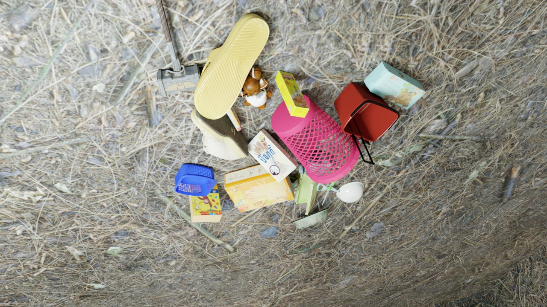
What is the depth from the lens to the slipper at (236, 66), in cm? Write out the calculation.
Edges: (257, 14), (202, 116)
Real span across the view ≈ 26.8 cm
Apparent span = √((257 − 202)² + (116 − 14)²) = 116 px
Focal length ≈ 390 px
Depth = focal length × real span / apparent span = 390 × 26.8 / 116 = 90.1 cm
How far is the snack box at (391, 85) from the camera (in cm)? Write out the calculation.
Edges: (370, 73), (418, 100)
Real span across the view ≈ 15.4 cm
Apparent span = √((418 − 370)² + (100 − 73)²) = 55 px
Depth = focal length × real span / apparent span = 390 × 15.4 / 55 = 109.2 cm
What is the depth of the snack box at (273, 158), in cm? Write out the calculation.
Edges: (253, 137), (289, 173)
Real span across the view ≈ 15.1 cm
Apparent span = √((289 − 253)² + (173 − 137)²) = 51 px
Depth = focal length × real span / apparent span = 390 × 15.1 / 51 = 115.5 cm
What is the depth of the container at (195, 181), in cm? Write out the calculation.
Edges: (174, 182), (216, 182)
Real span across the view ≈ 12.8 cm
Apparent span = 216 − 174 = 42 px
Depth = focal length × real span / apparent span = 390 × 12.8 / 42 = 118.9 cm
